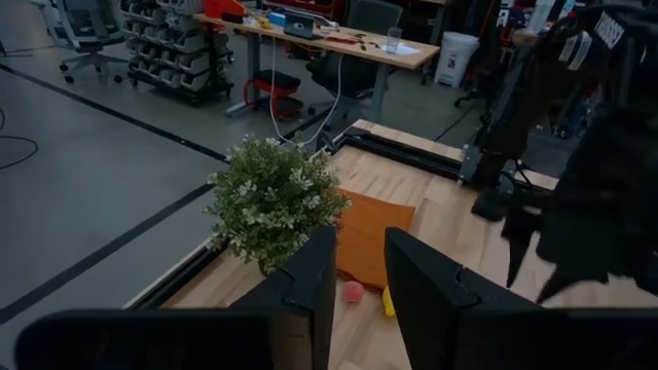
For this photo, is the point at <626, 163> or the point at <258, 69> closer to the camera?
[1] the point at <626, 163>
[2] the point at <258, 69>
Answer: [1]
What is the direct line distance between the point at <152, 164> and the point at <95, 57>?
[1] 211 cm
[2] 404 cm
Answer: [1]
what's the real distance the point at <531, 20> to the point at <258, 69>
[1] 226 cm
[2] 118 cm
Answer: [1]
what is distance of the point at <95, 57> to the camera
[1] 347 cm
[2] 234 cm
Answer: [1]
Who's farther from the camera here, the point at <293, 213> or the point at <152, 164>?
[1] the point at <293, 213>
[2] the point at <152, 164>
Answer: [2]
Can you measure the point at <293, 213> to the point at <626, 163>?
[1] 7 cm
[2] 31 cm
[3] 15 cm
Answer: [2]
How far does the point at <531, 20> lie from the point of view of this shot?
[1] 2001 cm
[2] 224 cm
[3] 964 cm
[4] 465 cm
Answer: [2]
